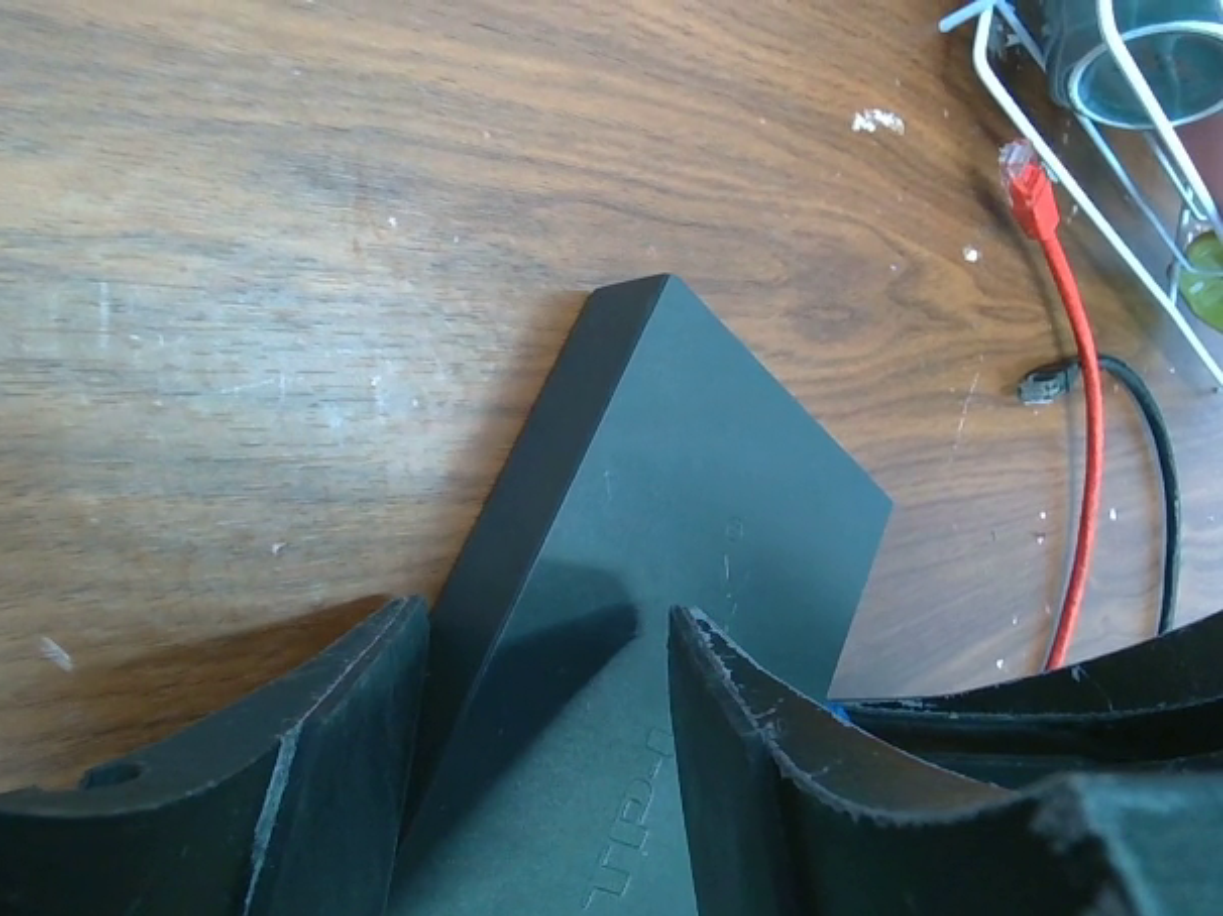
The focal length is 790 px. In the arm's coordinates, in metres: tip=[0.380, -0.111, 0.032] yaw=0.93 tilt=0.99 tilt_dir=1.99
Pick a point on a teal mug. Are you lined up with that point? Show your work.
Teal mug: pixel (1171, 35)
Where the gripper would land if lowered vertically: (546, 620)
Offset right in the picture ≈ 0.181 m
Offset up in the picture ≈ 0.152 m
Picture right, in the arm's axes = (cos(yaw), sin(yaw)) = (cos(0.93), sin(0.93)) = (0.598, 0.802)
Picture up, in the arm's axes = (-sin(yaw), cos(yaw)) = (-0.802, 0.598)
Move = offset right * picture right + offset up * picture up = 0.181 * (0.598, 0.802) + 0.152 * (-0.802, 0.598) = (-0.014, 0.236) m
Goal = tip + move = (0.380, -0.111) + (-0.014, 0.236) = (0.366, 0.125) m
Distance to move = sqrt((-0.014)^2 + 0.236^2) = 0.236 m
Lined up (within 0.02 m)? 0.236 >= 0.02, so no
